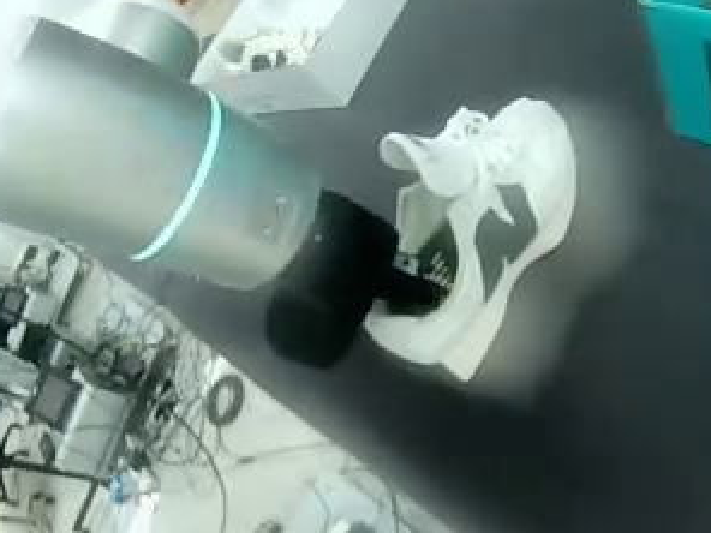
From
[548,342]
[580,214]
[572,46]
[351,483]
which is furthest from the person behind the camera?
[351,483]

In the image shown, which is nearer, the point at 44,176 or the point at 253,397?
the point at 44,176

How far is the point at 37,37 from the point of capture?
0.167 meters

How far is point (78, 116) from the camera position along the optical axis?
0.585 ft

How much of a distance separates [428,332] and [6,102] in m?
0.336

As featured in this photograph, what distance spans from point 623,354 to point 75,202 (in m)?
0.388

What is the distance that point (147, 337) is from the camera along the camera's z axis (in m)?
2.160

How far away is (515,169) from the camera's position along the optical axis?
0.421m

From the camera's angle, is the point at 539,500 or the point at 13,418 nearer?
the point at 539,500

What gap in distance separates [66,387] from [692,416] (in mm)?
2181

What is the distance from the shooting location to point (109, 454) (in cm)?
198.3

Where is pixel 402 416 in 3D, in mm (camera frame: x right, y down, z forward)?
(45, 139, 462)

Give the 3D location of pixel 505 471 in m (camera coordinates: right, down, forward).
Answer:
(0.127, 0.162, 0.380)

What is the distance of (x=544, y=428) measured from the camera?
1.242ft

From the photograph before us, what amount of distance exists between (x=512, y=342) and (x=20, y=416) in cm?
369.9

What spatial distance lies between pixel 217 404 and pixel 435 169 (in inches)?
64.69

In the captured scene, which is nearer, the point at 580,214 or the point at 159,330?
the point at 580,214

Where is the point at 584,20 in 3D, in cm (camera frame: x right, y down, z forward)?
(28.5, -32.0, 53.5)

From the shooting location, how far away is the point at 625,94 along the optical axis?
46.1cm

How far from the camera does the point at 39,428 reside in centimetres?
216.2

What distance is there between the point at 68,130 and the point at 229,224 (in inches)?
3.55

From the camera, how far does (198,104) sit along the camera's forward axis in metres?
0.225

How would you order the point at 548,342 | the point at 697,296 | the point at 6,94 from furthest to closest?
1. the point at 548,342
2. the point at 697,296
3. the point at 6,94
